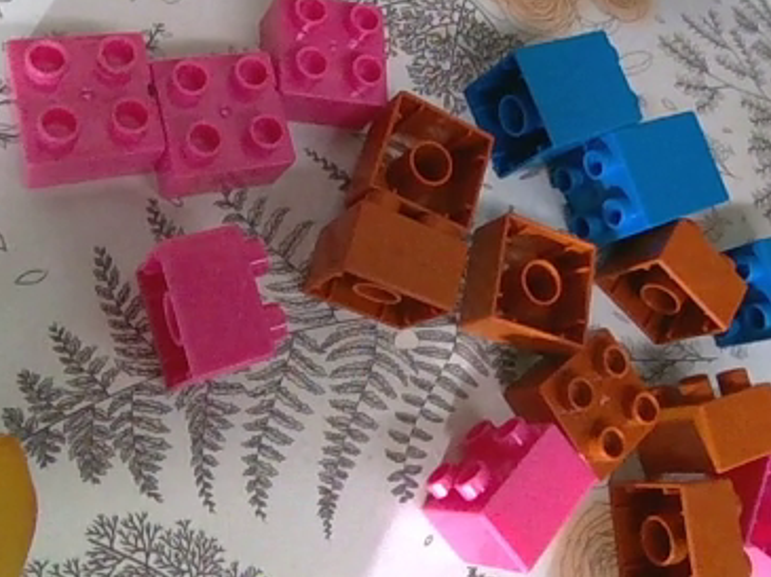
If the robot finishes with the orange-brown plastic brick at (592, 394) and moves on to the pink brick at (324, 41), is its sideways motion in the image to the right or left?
Left
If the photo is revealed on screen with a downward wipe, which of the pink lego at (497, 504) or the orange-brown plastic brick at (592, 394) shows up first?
The orange-brown plastic brick
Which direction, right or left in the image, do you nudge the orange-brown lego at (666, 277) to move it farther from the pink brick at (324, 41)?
Right
